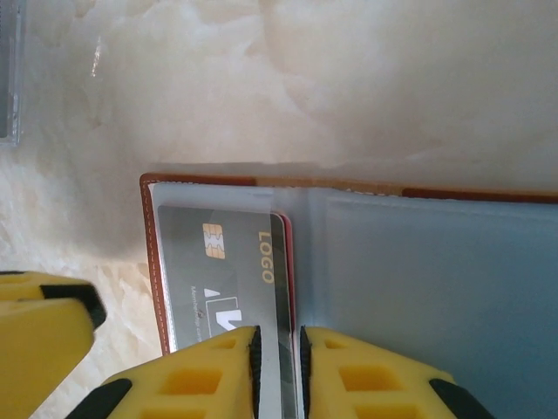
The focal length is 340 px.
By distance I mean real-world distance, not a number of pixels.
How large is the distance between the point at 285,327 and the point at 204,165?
0.06m

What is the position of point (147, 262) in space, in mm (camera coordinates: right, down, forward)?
(-58, 22, 152)

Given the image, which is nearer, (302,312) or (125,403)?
(125,403)

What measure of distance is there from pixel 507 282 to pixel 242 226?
66 millimetres

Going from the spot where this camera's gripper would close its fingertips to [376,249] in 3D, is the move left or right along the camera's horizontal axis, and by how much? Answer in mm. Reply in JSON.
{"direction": "right", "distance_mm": 24}

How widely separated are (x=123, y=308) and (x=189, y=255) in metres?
0.08

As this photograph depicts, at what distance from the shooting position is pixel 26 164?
210 mm

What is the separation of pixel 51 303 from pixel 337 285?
77mm

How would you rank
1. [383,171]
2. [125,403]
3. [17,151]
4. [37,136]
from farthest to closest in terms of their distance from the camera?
1. [17,151]
2. [37,136]
3. [383,171]
4. [125,403]

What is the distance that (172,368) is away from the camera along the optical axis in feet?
0.22

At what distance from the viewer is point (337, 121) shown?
0.281 feet

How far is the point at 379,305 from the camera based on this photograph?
0.287ft

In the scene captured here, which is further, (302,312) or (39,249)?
(39,249)

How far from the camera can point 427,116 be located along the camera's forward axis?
2.89 inches

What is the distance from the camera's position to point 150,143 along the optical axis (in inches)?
5.21

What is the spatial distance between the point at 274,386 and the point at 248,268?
0.04 metres

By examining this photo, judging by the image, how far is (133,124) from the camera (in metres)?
0.14

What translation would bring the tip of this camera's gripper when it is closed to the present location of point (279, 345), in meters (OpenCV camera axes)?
(-0.001, 0.004, 0.008)

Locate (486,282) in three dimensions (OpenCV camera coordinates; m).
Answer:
(0.044, 0.015, 0.072)

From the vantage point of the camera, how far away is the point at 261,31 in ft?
0.30

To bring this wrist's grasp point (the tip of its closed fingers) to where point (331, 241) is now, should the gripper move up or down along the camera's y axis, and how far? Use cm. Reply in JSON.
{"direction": "up", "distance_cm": 2.8}

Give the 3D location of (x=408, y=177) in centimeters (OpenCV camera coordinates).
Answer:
(3.0, -0.8, 7.9)

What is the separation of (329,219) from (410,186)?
2.2cm

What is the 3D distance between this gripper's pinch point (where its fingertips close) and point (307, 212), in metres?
0.04

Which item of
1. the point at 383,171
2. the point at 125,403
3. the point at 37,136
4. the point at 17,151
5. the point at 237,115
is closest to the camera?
the point at 125,403

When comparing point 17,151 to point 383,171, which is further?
point 17,151

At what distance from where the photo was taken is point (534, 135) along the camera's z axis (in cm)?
6.4
